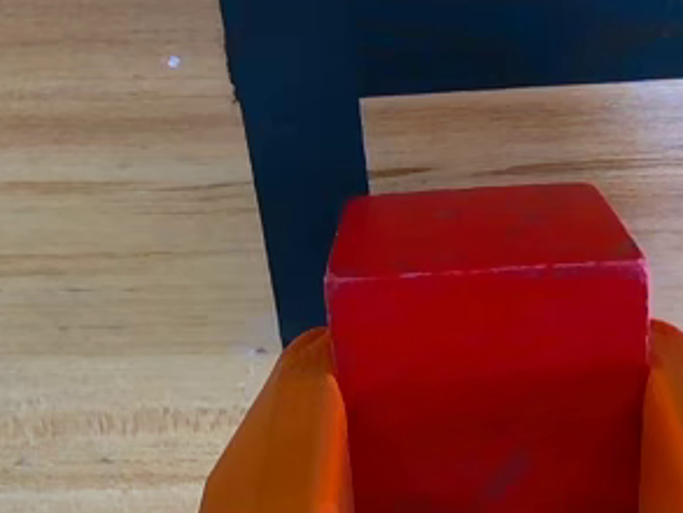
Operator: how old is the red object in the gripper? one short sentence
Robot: I can't tell its age from a photo.
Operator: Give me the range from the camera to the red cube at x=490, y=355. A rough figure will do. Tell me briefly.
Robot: 12 cm.
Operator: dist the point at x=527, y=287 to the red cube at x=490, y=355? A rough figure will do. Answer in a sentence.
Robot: It's about 1 cm.
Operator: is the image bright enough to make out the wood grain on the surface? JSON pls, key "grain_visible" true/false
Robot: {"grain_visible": true}
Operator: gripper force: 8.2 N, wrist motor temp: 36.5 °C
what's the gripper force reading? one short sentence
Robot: The gripper force reads 8.2 N.
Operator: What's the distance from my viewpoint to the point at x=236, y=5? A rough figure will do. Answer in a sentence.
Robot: The camera is 15 cm from the point at x=236, y=5.
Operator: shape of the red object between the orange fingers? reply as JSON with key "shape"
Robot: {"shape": "cube"}
